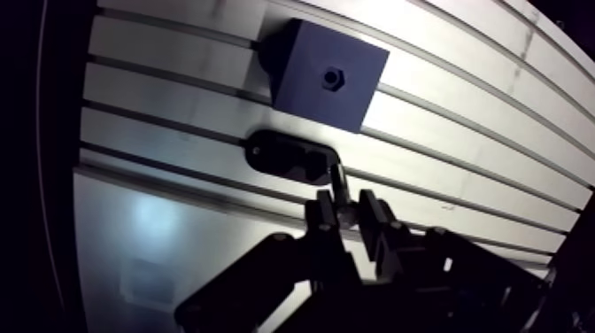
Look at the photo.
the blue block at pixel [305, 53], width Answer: 7 cm
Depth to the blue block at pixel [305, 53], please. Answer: 25 cm
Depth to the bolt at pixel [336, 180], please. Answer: 20 cm
